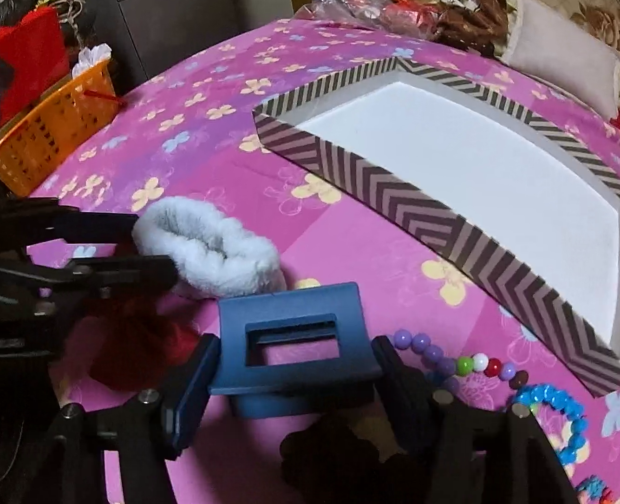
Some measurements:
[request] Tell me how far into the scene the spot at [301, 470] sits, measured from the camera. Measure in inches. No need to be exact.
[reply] 3 in
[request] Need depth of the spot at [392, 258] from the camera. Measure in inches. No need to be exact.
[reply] 6 in
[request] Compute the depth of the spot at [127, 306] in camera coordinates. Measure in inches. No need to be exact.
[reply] 6 in
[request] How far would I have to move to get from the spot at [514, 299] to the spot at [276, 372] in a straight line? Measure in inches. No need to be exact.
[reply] 5 in
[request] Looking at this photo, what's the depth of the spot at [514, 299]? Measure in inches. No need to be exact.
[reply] 5 in
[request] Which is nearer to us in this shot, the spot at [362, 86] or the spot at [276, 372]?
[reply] the spot at [276, 372]
